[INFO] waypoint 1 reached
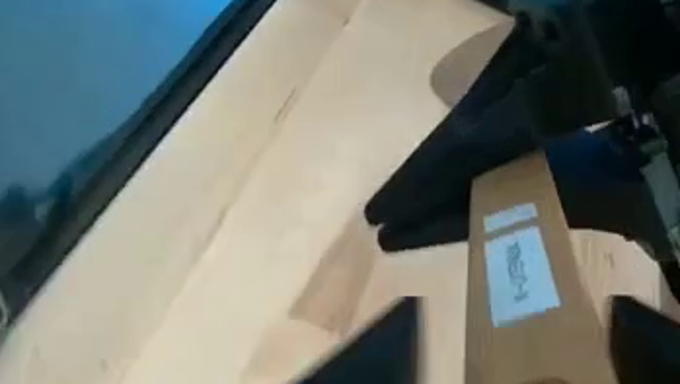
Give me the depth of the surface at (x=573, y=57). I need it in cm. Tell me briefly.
It's 14.6cm away.
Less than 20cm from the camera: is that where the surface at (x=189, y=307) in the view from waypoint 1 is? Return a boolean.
false
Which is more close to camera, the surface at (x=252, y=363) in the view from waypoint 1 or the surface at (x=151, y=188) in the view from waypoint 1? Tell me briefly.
Closer: the surface at (x=252, y=363) in the view from waypoint 1
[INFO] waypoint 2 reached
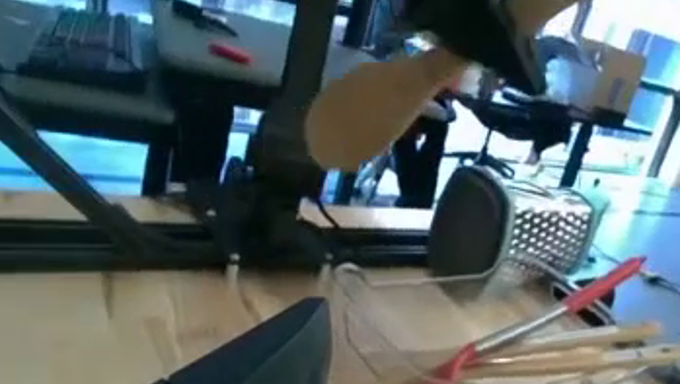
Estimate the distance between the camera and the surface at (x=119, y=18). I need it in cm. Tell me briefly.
That's 133.1cm.
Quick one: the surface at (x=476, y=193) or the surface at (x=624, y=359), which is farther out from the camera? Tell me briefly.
The surface at (x=476, y=193) lies farther out.
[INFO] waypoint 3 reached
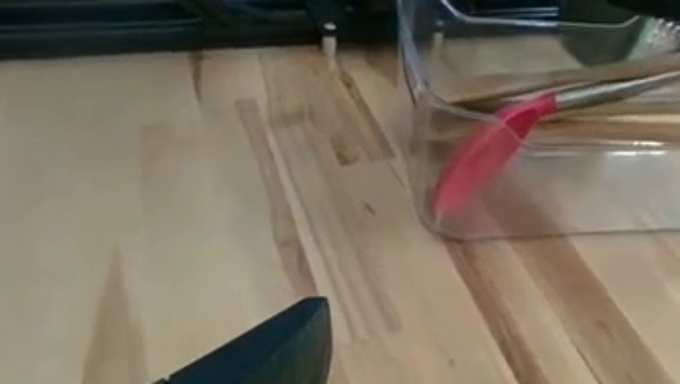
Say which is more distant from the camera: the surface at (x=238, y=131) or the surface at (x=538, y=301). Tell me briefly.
The farther one is the surface at (x=238, y=131).
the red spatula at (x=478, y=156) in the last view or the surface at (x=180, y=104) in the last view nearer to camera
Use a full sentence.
The red spatula at (x=478, y=156) in the last view is closer to the camera.
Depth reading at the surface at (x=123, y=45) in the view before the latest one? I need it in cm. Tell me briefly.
Its depth is about 113.6cm.
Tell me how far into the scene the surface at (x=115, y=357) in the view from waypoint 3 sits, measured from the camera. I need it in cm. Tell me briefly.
Close to 34.8cm.
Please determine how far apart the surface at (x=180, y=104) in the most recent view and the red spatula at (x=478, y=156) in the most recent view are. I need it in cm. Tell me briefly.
Roughly 25.4cm in a straight line.
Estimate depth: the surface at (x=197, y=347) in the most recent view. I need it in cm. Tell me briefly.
About 35.4cm.
